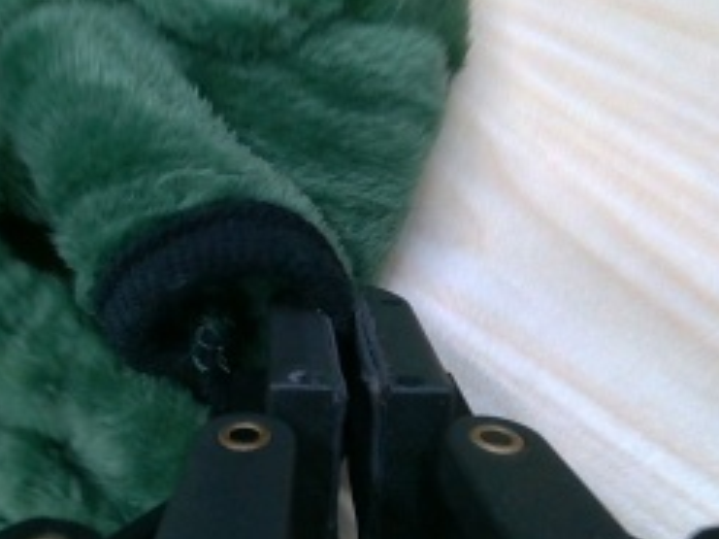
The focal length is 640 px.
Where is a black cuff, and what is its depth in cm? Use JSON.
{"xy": [237, 254], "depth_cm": 8.6}
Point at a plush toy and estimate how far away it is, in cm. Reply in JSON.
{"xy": [27, 150], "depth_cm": 9.9}
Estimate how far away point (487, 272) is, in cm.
13.3
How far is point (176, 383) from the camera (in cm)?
9.6
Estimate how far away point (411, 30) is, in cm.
11.9
